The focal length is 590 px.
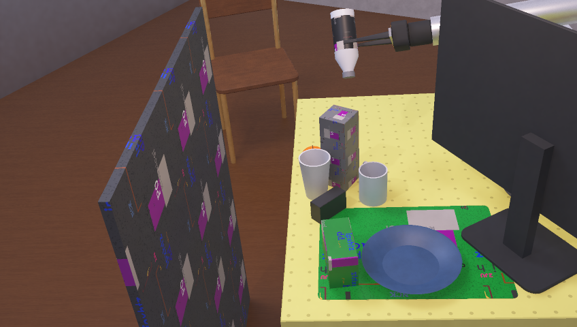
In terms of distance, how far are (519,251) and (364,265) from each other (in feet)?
1.058

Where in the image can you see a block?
(328, 204)

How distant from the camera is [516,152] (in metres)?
1.174

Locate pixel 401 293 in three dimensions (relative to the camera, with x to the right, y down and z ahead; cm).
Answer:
(22.7, 26.0, 118.3)

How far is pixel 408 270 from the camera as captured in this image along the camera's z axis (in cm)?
122.7

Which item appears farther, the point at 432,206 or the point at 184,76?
the point at 184,76

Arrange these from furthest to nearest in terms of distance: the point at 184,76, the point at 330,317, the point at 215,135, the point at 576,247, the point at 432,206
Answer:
the point at 215,135
the point at 184,76
the point at 432,206
the point at 576,247
the point at 330,317

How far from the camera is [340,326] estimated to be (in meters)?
1.150

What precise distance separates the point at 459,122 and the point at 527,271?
0.343 metres

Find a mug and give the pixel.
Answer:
(373, 186)

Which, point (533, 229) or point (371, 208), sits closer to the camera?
point (533, 229)

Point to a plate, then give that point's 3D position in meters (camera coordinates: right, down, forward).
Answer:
[411,259], at (0.262, 0.204, 1.252)

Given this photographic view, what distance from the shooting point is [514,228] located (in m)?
1.214

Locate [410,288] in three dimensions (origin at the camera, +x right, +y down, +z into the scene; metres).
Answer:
(0.244, 0.249, 1.179)

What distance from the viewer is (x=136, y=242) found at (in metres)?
1.109

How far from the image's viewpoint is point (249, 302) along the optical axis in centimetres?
241.9

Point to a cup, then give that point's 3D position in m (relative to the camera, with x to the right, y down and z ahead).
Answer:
[316, 174], at (0.065, 0.025, 1.393)

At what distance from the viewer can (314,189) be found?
1.426m

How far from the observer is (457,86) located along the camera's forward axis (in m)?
1.268

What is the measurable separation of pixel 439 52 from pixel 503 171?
289 millimetres

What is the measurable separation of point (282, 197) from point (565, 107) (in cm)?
203.4
